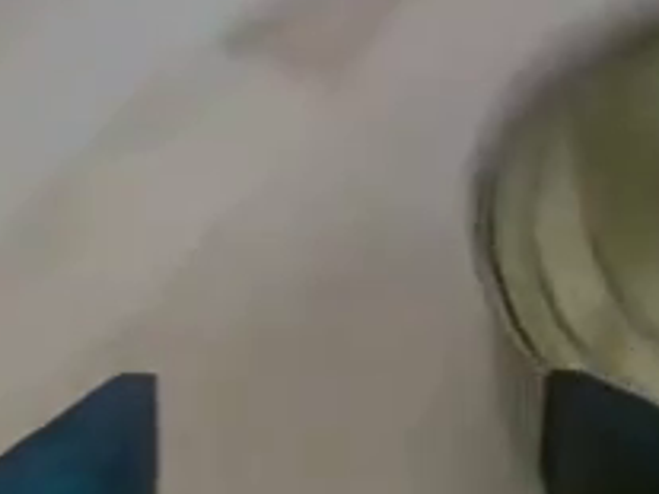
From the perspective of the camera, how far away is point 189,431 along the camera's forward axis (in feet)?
0.536

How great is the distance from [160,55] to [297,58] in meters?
0.032

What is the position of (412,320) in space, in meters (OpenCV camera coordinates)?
(0.013, 0.012, 0.170)

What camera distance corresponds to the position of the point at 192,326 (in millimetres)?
177

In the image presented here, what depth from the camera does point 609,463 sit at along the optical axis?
0.091m

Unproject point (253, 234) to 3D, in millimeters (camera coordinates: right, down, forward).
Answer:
(-14, -2, 187)

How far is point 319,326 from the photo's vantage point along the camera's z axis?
172mm

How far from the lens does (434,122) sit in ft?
0.644

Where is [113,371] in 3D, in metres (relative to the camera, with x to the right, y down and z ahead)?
(-0.037, 0.021, 0.174)

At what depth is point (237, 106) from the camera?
209 millimetres

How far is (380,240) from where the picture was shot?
7.13 inches

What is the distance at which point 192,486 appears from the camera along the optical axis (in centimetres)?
15.8

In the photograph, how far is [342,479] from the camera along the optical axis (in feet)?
0.506
